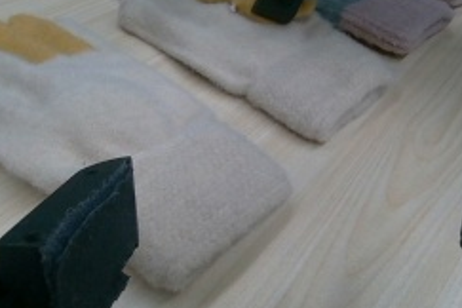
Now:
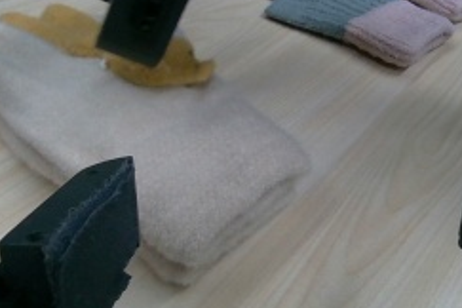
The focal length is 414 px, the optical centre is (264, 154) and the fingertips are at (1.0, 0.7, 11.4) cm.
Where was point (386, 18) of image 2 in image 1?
[383, 3]
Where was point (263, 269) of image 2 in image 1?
[259, 272]
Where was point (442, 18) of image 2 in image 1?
[440, 2]
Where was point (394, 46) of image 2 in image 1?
[392, 33]
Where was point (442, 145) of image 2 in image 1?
[443, 135]
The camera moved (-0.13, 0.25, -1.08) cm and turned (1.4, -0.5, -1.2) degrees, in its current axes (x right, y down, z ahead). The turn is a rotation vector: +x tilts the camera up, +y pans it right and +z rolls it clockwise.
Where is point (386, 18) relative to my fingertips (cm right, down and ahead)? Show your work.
Same point in image 1: (383, 3)
Lens distortion: small
Without the rotation = (383, 3) rotated by (-1.4, 0.5, 1.2) degrees = (389, 17)
Parallax in x = 389 - 386 = 3 px, too small to triangulate
Depth: about 29.9 cm
Right of the camera = (x - centre x) * depth / focal length = (386 - 264) * 29.9 / 414 = 8.8 cm
Down from the camera = (y - centre y) * depth / focal length = (18 - 154) * 29.9 / 414 = -9.8 cm
Offset = (right, down, depth) - fingertips = (8.8, -9.8, 29.9) - (1.0, 0.7, 11.4) = (7.8, -10.5, 18.5) cm
Would closing now pinch that exact spot? no
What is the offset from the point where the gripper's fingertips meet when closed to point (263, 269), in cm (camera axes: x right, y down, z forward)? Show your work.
Same point in image 1: (259, 272)
Lens distortion: small
Without the rotation = (259, 272) rotated by (-1.4, 0.5, 1.2) degrees = (260, 283)
Parallax in y = 283 - 269 = 14 px
Pixels from centre = 283 - 154 = 129 px
Depth = (focal length * move down - pixels from centre * move ahead) / parallax = (414 * 0.25 - 129 * (-1.08)) / 14 = (103.5 - (-139.32)) / 14 = 242.82 / 14 = 17.3 cm
Right of the camera = (x - centre x) * depth / focal length = (263 - 264) * 17.3 / 414 = 0.0 cm
Down from the camera = (y - centre y) * depth / focal length = (269 - 154) * 17.3 / 414 = 4.8 cm
Offset = (right, down, depth) - fingertips = (0.0, 4.8, 17.3) - (1.0, 0.7, 11.4) = (-1.0, 4.1, 5.9) cm
Would closing now pinch that exact spot? no
